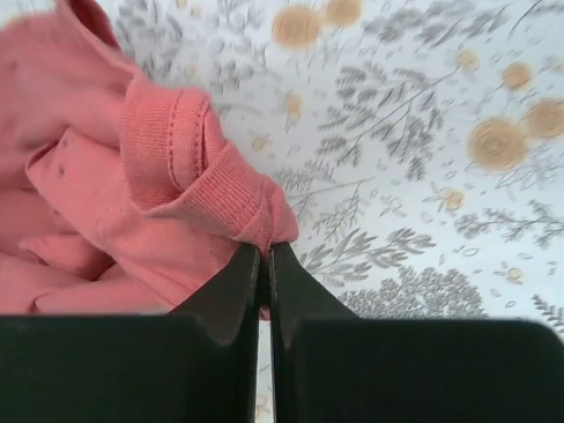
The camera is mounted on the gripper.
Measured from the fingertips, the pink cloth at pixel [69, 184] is 5.4 inches away.
